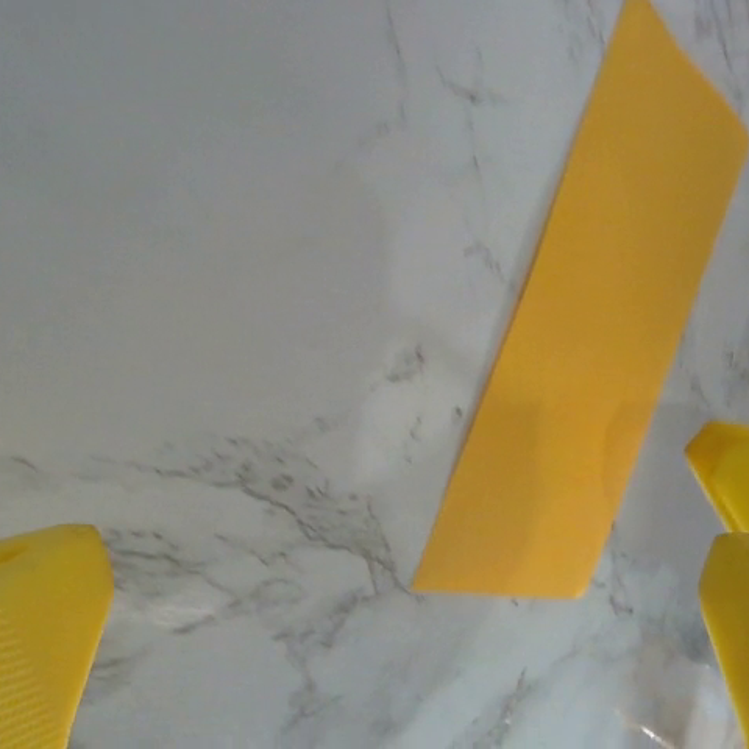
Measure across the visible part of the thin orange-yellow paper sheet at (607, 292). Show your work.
Actual size ~ 19.8 cm
Edges: (497, 593), (691, 64)
Apparent size = sqrt((691 - 497)**2 + (593 - 64)**2) = 563 px
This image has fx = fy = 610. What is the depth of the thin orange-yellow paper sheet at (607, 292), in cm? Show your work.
Distance from the camera = focal length * actual size / apparent size = 610 * 19.8 / 563 = 21.5 cm
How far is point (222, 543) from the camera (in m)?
0.142
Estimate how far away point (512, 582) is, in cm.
22.0
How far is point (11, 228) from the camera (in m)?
0.102
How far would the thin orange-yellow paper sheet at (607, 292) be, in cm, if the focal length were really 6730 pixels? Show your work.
Distance from the camera = focal length * actual size / apparent size = 6730 * 19.8 / 563 = 236.7 cm
